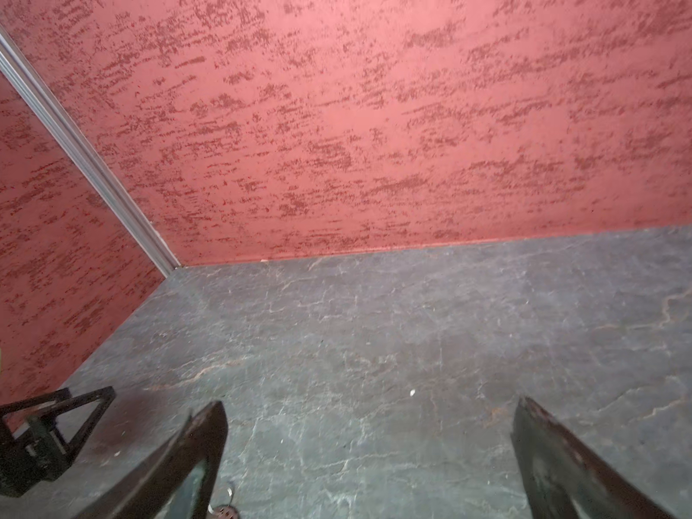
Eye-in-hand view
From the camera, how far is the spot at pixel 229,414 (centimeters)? 42.5 cm
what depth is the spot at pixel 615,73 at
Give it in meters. 0.351 m
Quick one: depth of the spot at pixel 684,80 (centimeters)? 33.8 cm
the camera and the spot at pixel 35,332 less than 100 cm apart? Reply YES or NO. YES
